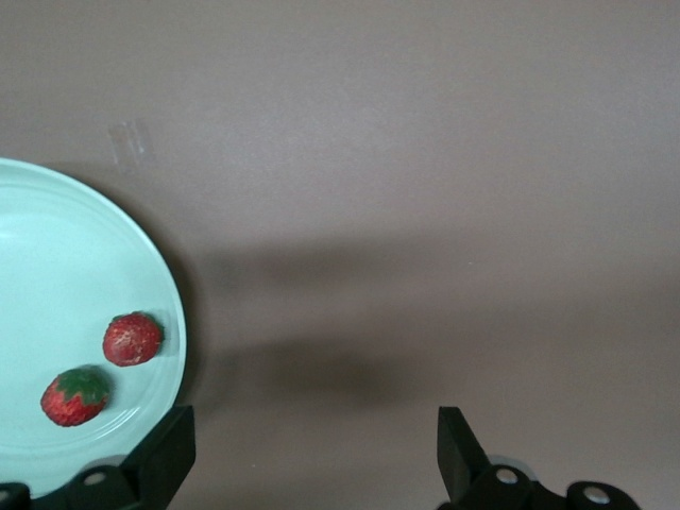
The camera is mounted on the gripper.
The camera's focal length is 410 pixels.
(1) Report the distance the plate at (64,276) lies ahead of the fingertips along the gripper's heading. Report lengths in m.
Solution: 0.085 m
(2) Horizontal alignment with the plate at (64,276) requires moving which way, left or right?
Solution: Left
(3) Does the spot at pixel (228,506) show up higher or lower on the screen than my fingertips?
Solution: Lower
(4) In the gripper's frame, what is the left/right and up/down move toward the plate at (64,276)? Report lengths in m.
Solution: 0.157 m left and 0.045 m up
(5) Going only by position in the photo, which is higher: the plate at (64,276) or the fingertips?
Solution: The plate at (64,276)
